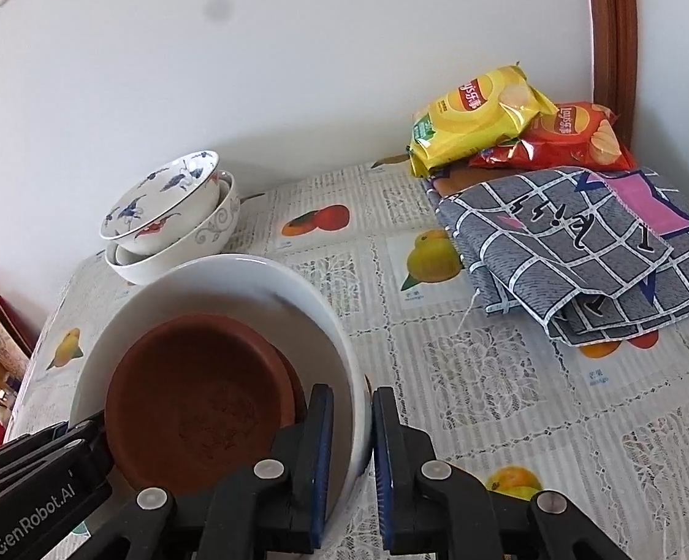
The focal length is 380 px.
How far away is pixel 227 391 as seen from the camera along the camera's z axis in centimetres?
12.8

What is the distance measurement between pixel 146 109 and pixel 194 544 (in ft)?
1.82

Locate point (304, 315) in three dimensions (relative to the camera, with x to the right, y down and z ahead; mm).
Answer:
(-14, 12, 128)

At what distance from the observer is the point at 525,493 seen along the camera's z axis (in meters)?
0.19

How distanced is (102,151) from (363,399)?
59.0 centimetres

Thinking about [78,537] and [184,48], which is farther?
[184,48]

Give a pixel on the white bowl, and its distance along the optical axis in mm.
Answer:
(233, 273), 138 mm

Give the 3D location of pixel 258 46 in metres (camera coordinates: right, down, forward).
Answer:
(-0.113, -0.309, 0.421)

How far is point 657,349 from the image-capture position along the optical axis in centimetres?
22.0

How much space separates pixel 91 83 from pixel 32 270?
0.42 metres

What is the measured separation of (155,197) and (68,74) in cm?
25.5

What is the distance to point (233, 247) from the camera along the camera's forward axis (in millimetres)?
465

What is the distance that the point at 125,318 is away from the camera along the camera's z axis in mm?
138

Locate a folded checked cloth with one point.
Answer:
[590,249]

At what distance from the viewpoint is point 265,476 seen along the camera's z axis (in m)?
0.07

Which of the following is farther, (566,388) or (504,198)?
(504,198)

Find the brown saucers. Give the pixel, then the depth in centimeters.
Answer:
[198,390], 12.9 centimeters

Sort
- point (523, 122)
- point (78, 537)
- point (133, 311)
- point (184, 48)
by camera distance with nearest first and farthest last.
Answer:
point (133, 311) → point (78, 537) → point (523, 122) → point (184, 48)

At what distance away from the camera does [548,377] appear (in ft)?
0.79

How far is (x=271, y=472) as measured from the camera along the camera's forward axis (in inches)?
2.88
